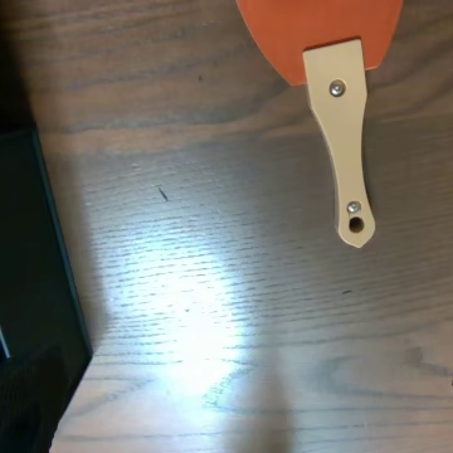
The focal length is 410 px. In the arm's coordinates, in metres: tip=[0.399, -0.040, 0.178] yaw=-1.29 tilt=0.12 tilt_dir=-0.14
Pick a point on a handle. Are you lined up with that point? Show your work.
Handle: pixel (332, 62)
Where the gripper would land: (246, 186)
Error right in the picture ~ 0.049 m
Error up in the picture ~ 0.077 m
Picture right, in the arm's axes = (cos(yaw), sin(yaw)) = (cos(-1.29), sin(-1.29)) = (0.277, -0.961)
Picture up, in the arm's axes = (-sin(yaw), cos(yaw)) = (0.961, 0.277)
Move = error right * picture right + error up * picture up = 0.049 * (0.277, -0.961) + 0.077 * (0.961, 0.277) = (0.088, -0.026) m
New position = tip + move = (0.399, -0.040) + (0.088, -0.026) = (0.487, -0.066) m
Distance to move = sqrt(0.088**2 + (-0.026)**2) = 0.092 m
Lined up (within 0.02 m)? 0.092 >= 0.02, so no
